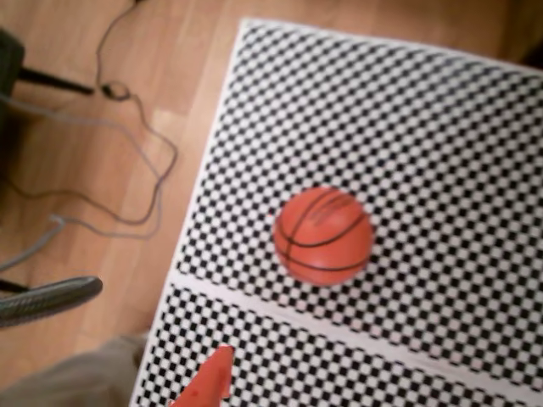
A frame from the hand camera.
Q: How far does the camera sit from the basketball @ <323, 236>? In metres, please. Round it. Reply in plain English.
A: The range from the camera to the basketball @ <323, 236> is 0.16 m.
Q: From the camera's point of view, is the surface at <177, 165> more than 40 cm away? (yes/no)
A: yes
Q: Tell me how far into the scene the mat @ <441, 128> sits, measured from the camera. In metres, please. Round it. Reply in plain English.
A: The distance from the camera to the mat @ <441, 128> is 0.21 m.
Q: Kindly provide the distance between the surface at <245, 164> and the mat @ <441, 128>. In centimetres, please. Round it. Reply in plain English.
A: The real-world distance between the surface at <245, 164> and the mat @ <441, 128> is approximately 14 cm.
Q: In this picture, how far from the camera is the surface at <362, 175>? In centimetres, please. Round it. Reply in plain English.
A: The surface at <362, 175> has a depth from the camera of 21 cm.
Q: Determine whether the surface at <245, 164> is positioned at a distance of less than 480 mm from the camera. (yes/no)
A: yes
